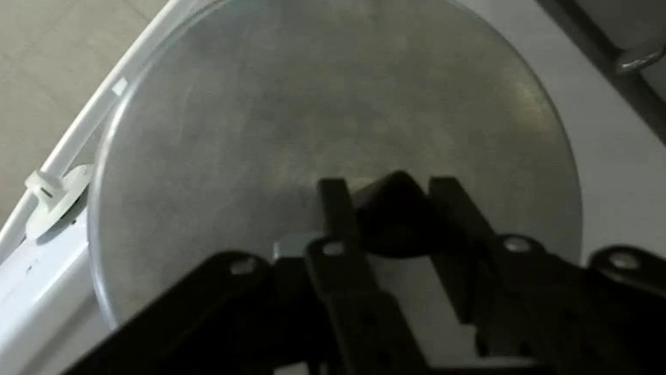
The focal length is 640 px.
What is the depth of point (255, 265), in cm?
11.9
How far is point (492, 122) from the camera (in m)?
0.186
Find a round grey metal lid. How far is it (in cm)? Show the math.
Location: (333, 76)
Opposite edges: (97, 163), (549, 101)
Apparent size = √((549 - 97)² + (163 - 101)²) = 456 px
Real size ≈ 13.2 cm
Depth = focal length · real size / apparent size = 640 · 13.2 / 456 = 18.5 cm
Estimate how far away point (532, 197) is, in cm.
18.6
